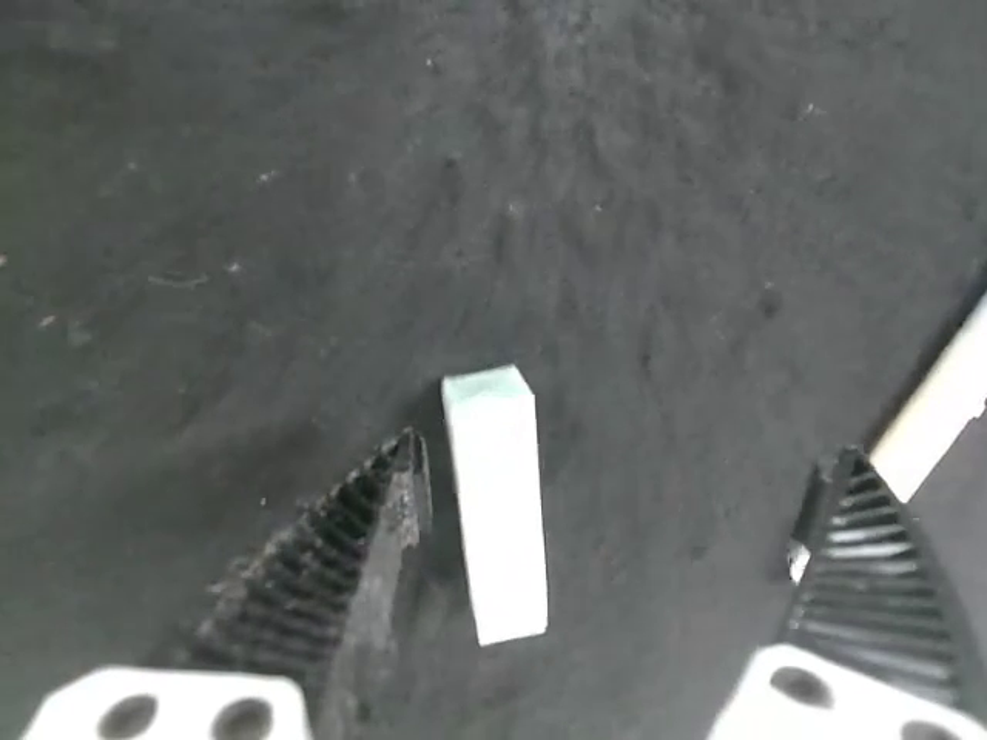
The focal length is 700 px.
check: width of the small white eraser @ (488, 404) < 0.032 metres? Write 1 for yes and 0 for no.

1

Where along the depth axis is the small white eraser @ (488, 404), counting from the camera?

0.136 metres.

